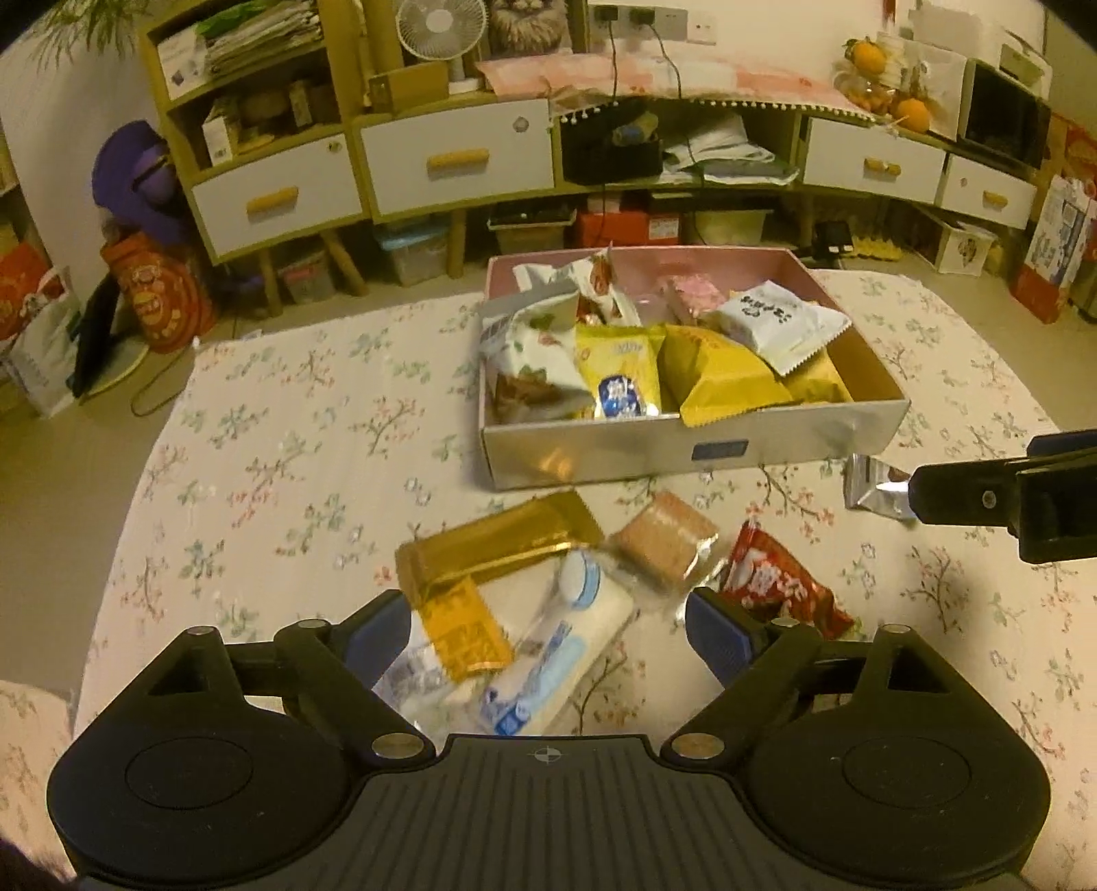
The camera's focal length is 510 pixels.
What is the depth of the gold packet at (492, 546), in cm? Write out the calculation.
True size ≈ 10.6 cm
Edge pixels: (398, 579), (590, 513)
Size in pixels = √((590 - 398)² + (579 - 513)²) = 203 px
Depth = focal length · true size / size in pixels = 510 · 10.6 / 203 = 26.6 cm
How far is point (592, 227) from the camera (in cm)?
100.5
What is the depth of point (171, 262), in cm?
90.4
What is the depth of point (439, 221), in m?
0.98
